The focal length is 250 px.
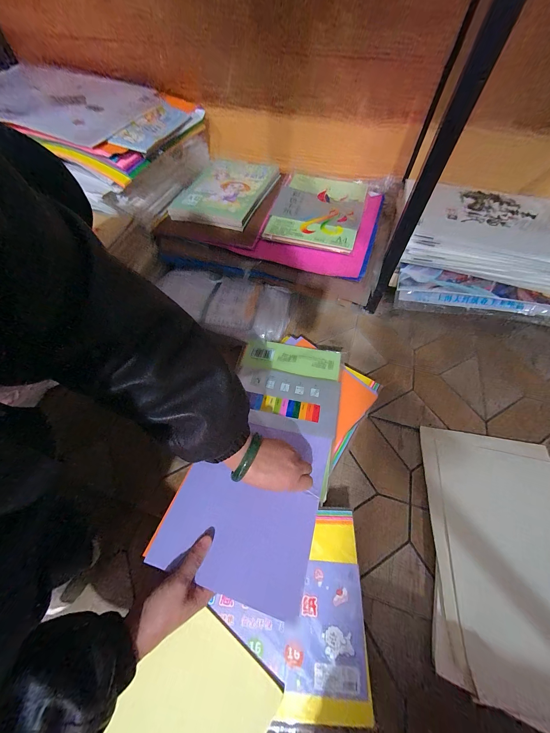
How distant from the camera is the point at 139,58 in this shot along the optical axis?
65.0 cm

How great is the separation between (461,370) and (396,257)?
0.966 ft

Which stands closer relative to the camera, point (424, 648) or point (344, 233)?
point (424, 648)

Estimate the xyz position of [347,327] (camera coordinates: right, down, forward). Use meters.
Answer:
(0.187, -0.100, 0.654)

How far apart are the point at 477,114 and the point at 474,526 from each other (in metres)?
0.80

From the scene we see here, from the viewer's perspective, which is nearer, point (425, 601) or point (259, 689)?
point (259, 689)

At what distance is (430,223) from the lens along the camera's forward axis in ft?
1.83

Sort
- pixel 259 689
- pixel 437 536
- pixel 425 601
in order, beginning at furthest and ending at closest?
pixel 437 536, pixel 425 601, pixel 259 689

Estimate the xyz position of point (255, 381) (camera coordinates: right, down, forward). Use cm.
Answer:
(-4.0, 3.1, 51.2)

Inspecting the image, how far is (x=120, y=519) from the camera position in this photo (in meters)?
0.43

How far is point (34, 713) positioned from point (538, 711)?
1.798 feet

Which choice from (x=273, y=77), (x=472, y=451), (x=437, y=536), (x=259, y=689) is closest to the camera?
(x=259, y=689)

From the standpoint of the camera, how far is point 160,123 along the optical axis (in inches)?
23.53

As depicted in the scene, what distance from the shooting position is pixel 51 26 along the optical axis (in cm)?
63.7

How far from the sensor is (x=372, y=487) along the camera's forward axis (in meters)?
0.46

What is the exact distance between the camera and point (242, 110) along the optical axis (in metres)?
0.68

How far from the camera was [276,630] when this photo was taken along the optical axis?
0.34 meters

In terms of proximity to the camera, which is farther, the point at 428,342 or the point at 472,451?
the point at 428,342

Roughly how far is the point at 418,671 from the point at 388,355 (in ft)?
1.71

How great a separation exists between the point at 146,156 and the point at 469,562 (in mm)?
980

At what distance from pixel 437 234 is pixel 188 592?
0.76 meters

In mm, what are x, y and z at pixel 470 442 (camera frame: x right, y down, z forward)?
(387, 150, 501)

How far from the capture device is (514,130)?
533 mm
